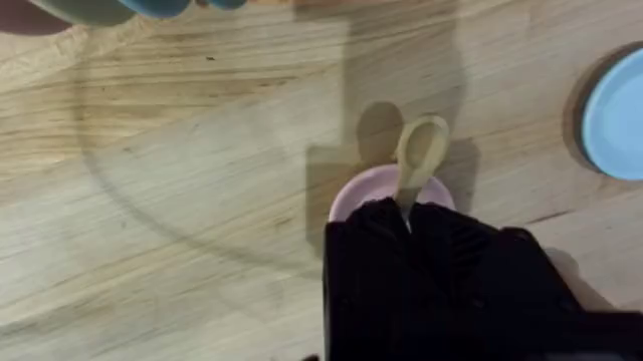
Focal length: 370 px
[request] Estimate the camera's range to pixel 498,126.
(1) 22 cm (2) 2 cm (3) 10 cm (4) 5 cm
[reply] 1
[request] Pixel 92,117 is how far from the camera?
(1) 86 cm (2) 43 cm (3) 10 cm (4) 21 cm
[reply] 4
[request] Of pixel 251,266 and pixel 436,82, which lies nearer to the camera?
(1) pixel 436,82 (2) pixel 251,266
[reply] 1
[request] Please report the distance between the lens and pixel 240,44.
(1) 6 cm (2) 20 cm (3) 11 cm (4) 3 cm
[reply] 2
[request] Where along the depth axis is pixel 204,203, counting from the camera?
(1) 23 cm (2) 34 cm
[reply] 1
